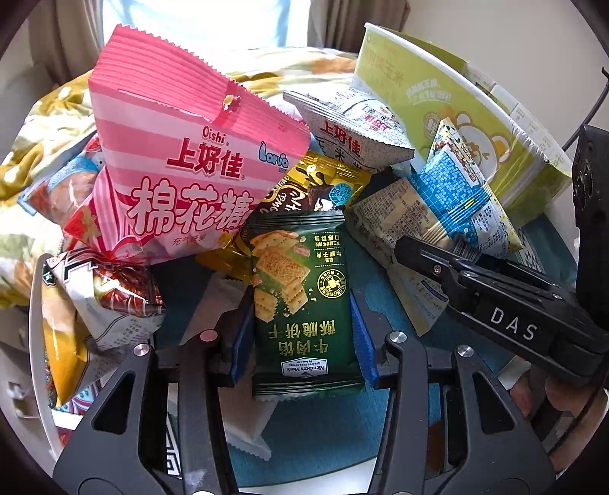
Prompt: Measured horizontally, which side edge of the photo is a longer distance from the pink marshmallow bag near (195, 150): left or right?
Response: right

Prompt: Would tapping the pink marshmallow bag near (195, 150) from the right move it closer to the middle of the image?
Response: no

